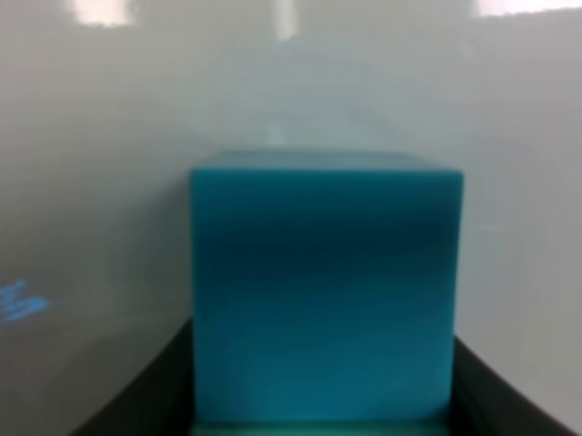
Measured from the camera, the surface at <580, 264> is 0.487 m away.
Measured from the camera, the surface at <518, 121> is 0.454 m away.
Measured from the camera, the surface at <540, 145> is 0.461 m away.
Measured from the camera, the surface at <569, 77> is 0.447 m away.
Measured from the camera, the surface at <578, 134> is 0.459 m away.
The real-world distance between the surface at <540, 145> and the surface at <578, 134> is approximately 0.032 m.
